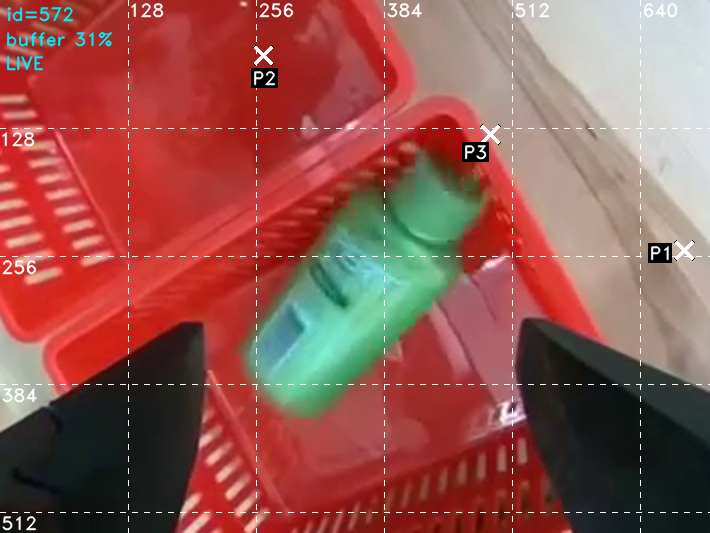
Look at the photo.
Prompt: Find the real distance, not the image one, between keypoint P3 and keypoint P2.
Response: From keypoint P3 to keypoint P2 it is 8.3 cm.

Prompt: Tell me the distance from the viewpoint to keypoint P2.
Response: Keypoint P2 sits 22.8 cm from the camera.

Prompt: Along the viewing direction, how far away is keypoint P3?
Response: The depth at keypoint P3 is 21.4 cm.

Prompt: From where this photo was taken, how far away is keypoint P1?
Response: Judging by eye, keypoint P1 is 20.5 cm from the camera.

